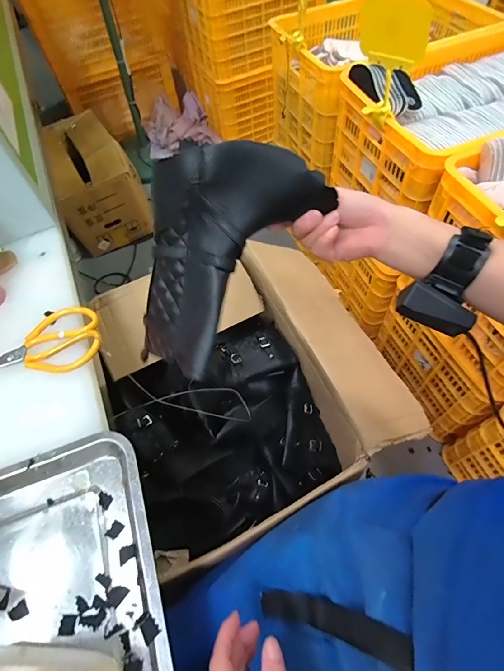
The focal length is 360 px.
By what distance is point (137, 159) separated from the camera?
1951 mm

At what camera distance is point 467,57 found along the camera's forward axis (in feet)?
3.58

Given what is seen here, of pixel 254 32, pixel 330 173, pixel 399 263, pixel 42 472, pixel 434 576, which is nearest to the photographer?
pixel 434 576

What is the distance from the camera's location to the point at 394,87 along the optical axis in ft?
2.69

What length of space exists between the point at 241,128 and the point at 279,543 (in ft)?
6.53

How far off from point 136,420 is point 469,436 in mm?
862

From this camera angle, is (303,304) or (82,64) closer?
(303,304)

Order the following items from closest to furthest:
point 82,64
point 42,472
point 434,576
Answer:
point 434,576 → point 42,472 → point 82,64

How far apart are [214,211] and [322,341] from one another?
13.50 inches

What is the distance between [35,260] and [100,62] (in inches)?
70.96

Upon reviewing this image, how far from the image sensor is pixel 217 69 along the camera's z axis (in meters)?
1.63

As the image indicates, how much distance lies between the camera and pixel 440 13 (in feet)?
3.79

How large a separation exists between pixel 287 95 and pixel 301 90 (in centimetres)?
11.0

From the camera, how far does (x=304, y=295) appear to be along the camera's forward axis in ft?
2.29

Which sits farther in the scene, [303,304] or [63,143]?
[63,143]

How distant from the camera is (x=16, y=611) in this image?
0.35 metres

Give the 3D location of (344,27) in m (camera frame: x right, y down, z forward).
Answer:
(0.313, -1.040, 1.201)

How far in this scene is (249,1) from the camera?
4.919 feet

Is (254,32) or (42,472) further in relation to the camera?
(254,32)

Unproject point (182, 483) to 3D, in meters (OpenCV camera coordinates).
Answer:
(-0.105, 0.226, 0.548)

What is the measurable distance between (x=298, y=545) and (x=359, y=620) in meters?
0.10

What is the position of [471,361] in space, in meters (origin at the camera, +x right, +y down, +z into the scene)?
(0.524, 0.063, 0.849)

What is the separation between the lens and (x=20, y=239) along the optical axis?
2.043 feet
